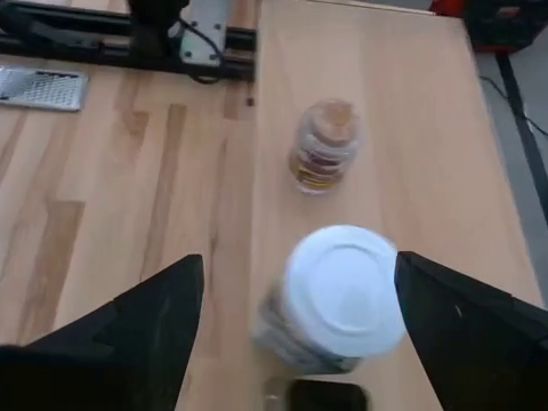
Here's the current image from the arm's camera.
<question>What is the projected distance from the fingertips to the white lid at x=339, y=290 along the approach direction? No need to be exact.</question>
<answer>1cm</answer>
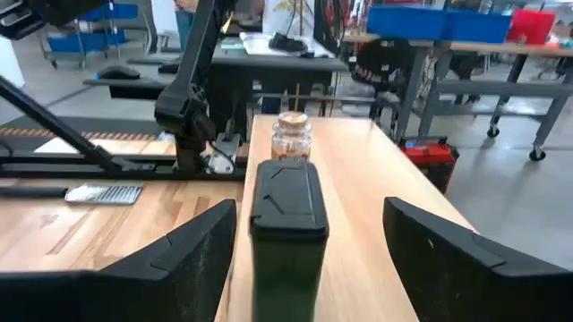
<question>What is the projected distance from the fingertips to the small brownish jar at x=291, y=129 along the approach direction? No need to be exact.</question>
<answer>18cm</answer>
